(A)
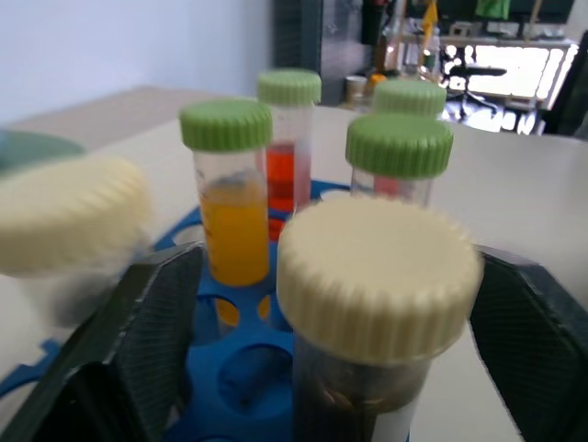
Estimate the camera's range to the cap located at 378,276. 0.061m
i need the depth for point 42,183 0.081m
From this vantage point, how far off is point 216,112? 0.136m
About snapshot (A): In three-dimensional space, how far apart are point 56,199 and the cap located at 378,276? 0.067m
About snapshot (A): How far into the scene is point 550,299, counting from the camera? 0.065m
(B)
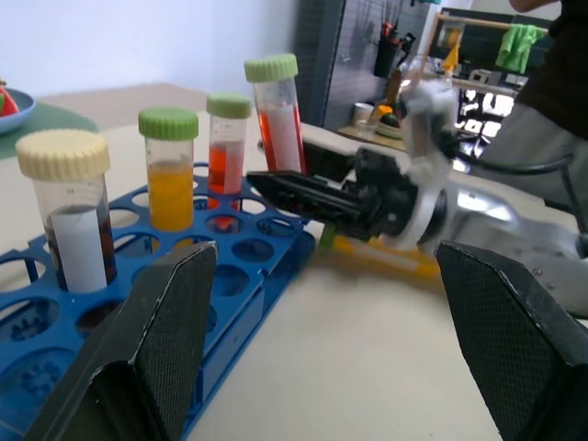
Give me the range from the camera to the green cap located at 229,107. 0.267m
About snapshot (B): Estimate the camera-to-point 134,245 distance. 0.248m
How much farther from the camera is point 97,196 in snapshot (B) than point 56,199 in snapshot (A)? 0.097m
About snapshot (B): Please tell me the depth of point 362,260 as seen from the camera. 0.322m
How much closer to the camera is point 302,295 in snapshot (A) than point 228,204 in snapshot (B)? 0.228m
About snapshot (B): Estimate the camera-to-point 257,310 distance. 0.224m
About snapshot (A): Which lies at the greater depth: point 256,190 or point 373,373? point 256,190
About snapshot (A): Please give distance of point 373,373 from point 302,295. 0.022m
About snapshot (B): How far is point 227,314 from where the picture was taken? 0.186m
